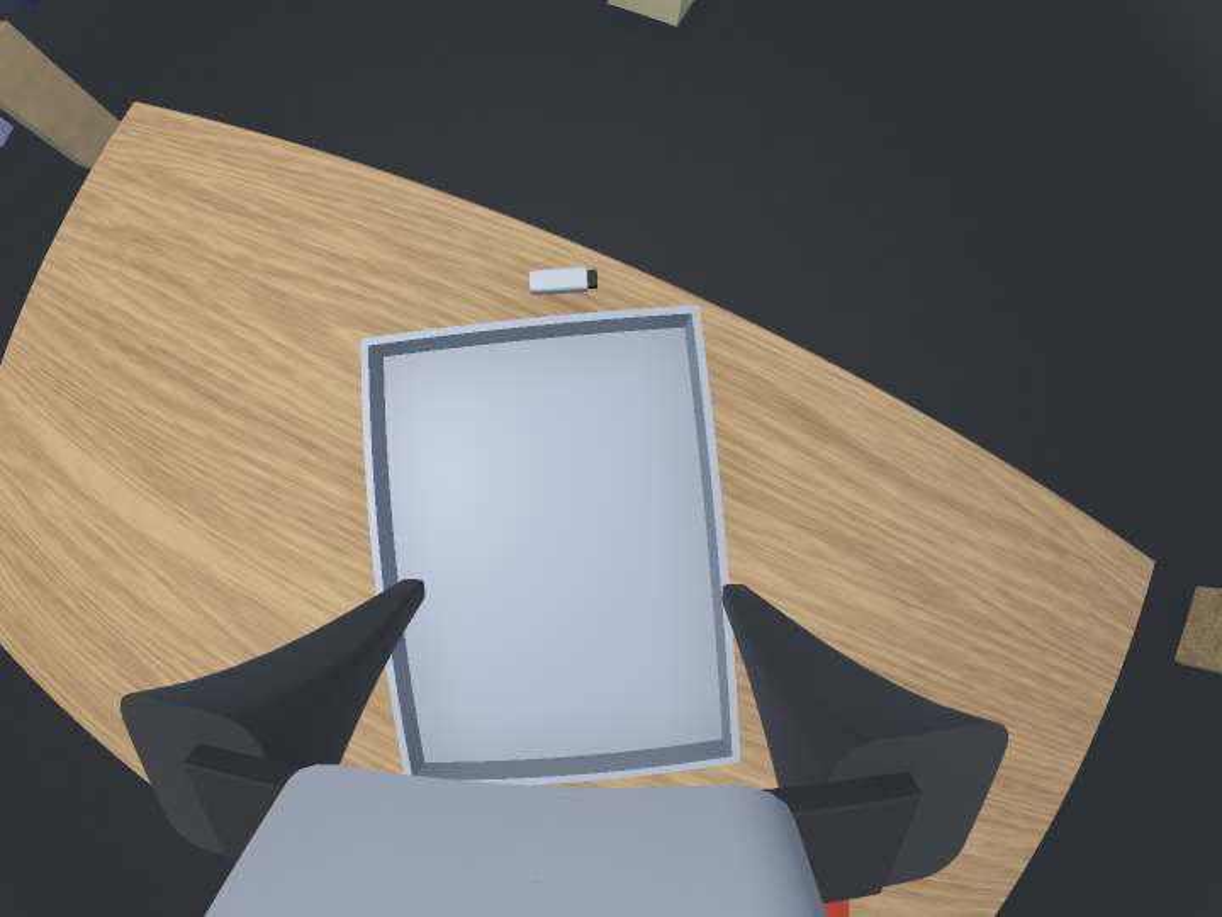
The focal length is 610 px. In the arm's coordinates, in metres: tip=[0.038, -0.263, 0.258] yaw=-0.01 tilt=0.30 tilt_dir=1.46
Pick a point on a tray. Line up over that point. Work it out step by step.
Tray: at (552, 547)
Going straight down, the gripper lands at: (582, 542)
Offset right in the image ≈ -0.018 m
Offset up in the image ≈ -0.003 m
Image right, in the arm's axes = (cos(yaw), sin(yaw)) = (cos(-0.01), sin(-0.01)) = (1.000, -0.010)
Image up, in the arm's axes = (-sin(yaw), cos(yaw)) = (0.010, 1.000)
Move = offset right × image right + offset up × image up = -0.018 × (1.000, -0.010) + (-0.003) × (0.010, 1.000) = (-0.018, -0.003) m
Target = tip + move = (0.038, -0.263) + (-0.018, -0.003) = (0.020, -0.266) m
Distance to move = √((-0.018)² + (-0.003)²) = 0.018 m
Lined up before the move (within 0.02 m)? 0.018 < 0.02, so yes
